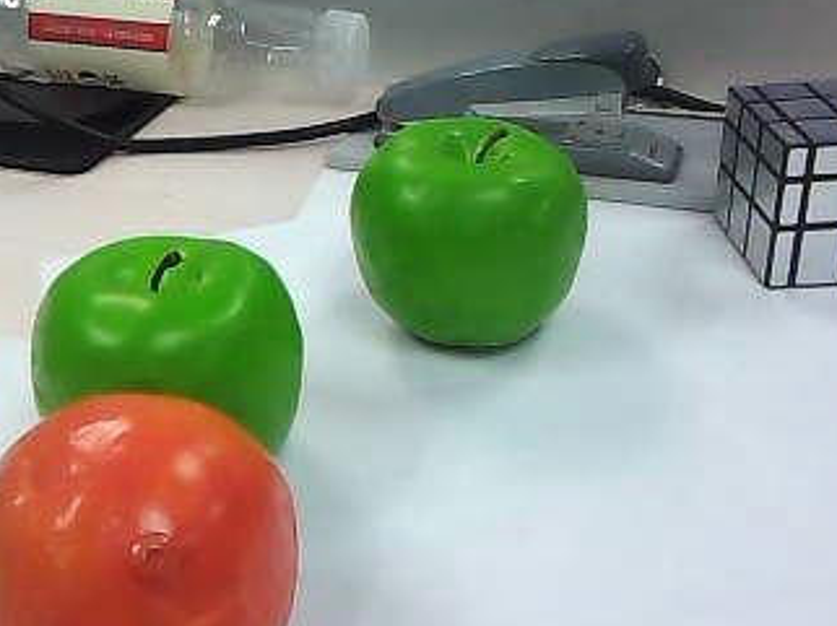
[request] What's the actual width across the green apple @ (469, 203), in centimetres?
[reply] 7.6 centimetres
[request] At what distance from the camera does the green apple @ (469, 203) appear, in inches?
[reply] 14.8 inches
